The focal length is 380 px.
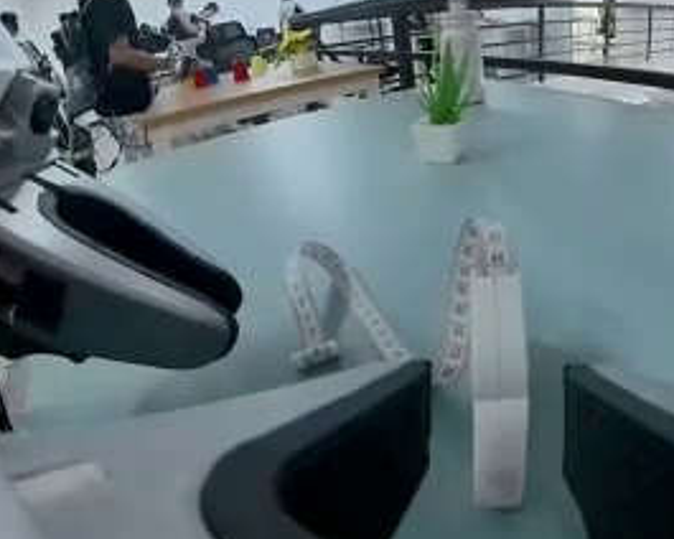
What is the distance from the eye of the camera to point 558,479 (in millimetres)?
134

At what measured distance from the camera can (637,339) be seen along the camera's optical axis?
6.51 inches

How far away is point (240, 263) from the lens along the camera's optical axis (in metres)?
0.34

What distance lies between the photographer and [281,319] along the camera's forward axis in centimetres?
26.8

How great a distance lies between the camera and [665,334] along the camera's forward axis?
15.9 centimetres

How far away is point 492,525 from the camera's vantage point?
13.3 centimetres

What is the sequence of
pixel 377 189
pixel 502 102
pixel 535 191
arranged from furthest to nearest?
pixel 502 102
pixel 377 189
pixel 535 191

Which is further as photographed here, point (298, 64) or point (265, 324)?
point (298, 64)

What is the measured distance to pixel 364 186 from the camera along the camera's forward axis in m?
0.41

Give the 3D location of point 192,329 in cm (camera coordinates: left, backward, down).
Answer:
(5.4, -15.4, 2.3)

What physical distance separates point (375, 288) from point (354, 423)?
7.64 inches

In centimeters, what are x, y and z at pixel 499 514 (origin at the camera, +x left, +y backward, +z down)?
(-5.4, -13.4, 9.8)

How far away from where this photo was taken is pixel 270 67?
181.2cm

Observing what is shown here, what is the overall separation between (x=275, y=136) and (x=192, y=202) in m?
0.23

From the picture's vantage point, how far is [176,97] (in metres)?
1.42

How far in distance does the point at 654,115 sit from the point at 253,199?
1.843 ft

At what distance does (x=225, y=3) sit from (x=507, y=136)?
540.2 cm

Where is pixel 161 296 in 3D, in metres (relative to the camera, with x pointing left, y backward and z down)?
(0.063, -0.146, 0.011)

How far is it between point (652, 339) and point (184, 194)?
0.51 metres

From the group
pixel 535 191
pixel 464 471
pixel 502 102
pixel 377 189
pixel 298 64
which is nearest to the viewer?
pixel 464 471

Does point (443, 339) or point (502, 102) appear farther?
point (502, 102)

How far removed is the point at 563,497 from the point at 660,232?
0.690ft

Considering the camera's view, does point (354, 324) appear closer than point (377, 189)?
Yes
